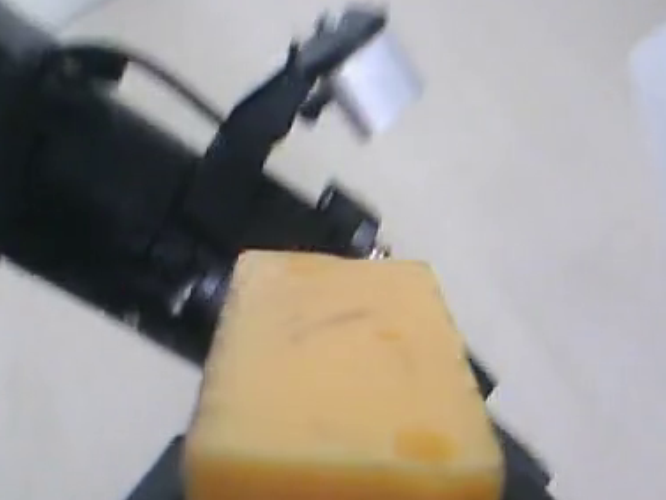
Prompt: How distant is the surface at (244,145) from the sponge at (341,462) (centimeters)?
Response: 17.8

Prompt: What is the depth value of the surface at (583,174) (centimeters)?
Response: 46.7

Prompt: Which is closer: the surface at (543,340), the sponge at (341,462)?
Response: sponge at (341,462)

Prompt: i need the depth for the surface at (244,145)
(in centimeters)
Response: 26.0

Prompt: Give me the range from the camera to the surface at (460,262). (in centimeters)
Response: 45.4

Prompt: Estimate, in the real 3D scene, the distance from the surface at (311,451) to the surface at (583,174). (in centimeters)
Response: 40.3

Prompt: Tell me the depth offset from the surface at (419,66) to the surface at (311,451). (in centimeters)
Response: -47.9

